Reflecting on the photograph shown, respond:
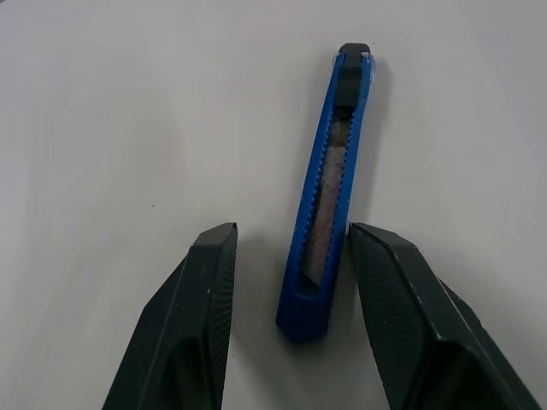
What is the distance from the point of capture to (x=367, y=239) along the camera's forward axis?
90 millimetres

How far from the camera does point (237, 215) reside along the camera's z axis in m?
0.112

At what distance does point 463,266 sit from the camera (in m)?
0.095

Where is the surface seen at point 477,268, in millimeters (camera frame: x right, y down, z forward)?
(58, 18, 94)

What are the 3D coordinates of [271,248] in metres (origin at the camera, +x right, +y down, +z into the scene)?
(-0.001, 0.013, 0.105)

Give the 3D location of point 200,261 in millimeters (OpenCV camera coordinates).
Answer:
(-16, 12, 73)

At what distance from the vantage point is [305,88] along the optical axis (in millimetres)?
122

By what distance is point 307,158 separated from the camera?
0.114 m

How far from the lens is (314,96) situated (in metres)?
0.121

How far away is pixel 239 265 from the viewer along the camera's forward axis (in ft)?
0.346

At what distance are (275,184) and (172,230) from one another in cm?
3.8

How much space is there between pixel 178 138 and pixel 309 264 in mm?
69

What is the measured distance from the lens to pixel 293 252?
0.095 meters

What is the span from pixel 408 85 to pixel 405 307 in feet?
0.271

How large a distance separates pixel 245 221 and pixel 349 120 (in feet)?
0.154

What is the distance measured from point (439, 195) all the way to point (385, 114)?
3.3 centimetres

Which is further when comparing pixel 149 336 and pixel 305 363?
pixel 305 363

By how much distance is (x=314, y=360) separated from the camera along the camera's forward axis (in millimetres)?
92

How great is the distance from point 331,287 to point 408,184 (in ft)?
0.137

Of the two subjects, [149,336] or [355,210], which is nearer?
[149,336]

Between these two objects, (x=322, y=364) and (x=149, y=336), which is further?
(x=322, y=364)
